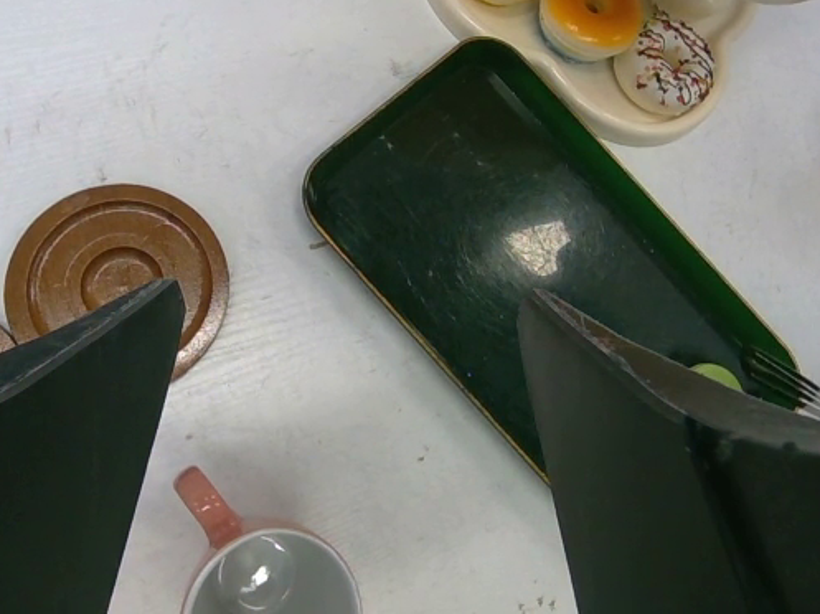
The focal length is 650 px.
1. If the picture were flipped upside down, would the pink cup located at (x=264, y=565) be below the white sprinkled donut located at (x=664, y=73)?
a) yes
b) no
b
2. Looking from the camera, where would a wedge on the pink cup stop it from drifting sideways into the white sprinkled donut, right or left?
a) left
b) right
b
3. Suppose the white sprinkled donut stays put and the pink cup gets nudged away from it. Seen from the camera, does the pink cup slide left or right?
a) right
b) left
b
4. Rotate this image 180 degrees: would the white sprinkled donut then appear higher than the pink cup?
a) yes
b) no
b
